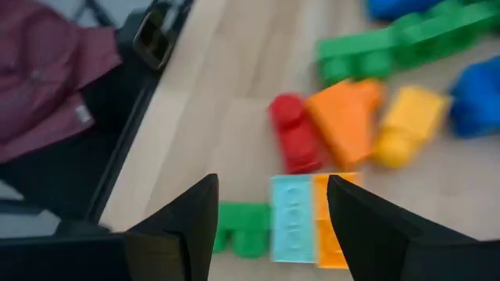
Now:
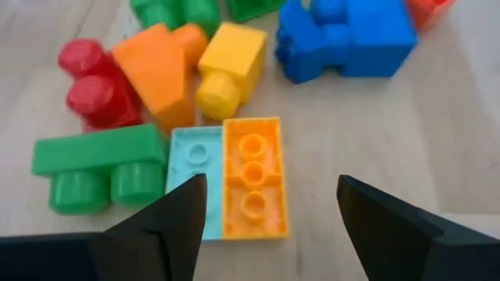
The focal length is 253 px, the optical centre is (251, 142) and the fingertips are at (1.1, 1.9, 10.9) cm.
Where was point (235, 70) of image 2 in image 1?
[415, 130]
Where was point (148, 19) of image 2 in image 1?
[331, 70]
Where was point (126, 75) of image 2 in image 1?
[318, 126]
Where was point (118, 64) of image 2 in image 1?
[311, 115]
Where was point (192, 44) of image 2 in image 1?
[372, 99]
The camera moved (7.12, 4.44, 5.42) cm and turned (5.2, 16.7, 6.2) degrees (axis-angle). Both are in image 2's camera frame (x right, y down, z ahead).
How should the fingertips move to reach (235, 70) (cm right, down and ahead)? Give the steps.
In image 1: (415, 130)
Lens distortion: small
With the camera's turn undone = (415, 130) rotated by (-5.2, -16.7, -6.2) degrees = (324, 141)
Parallax in x = 324 - 235 = 89 px
Pixels from centre = 324 - 251 = 73 px
Depth = (focal length × move right - pixels from centre × move ahead) / parallax = (253 × 7.12 - 73 × 5.42) / 89 = (1801.36 - 395.66) / 89 = 1405.7 / 89 = 15.8 cm
Right of the camera = (x - centre x) × depth / focal length = (235 - 251) × 15.8 / 253 = -1.0 cm
Down from the camera = (y - centre y) × depth / focal length = (70 - 142) × 15.8 / 253 = -4.5 cm
From the fingertips = (right, down, depth) - fingertips = (-1.0, -4.5, 15.8) - (1.1, 1.9, 10.9) = (-2.1, -6.4, 4.9) cm
Is that point where the fingertips would close? no
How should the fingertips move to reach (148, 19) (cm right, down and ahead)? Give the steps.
In image 1: (331, 70)
Lens distortion: small
With the camera's turn undone = (331, 70) rotated by (-5.2, -16.7, -6.2) degrees = (248, 93)
Parallax in x = 248 - 148 = 100 px
Pixels from centre = 248 - 251 = -3 px
Depth = (focal length × move right - pixels from centre × move ahead) / parallax = (253 × 7.12 - (-3) × 5.42) / 100 = (1801.36 - (-16.26)) / 100 = 1817.62 / 100 = 18.2 cm
Right of the camera = (x - centre x) × depth / focal length = (148 - 251) × 18.2 / 253 = -7.4 cm
Down from the camera = (y - centre y) × depth / focal length = (19 - 142) × 18.2 / 253 = -8.8 cm
From the fingertips = (right, down, depth) - fingertips = (-7.4, -8.8, 18.2) - (1.1, 1.9, 10.9) = (-8.5, -10.7, 7.3) cm
Is that point where the fingertips would close? no
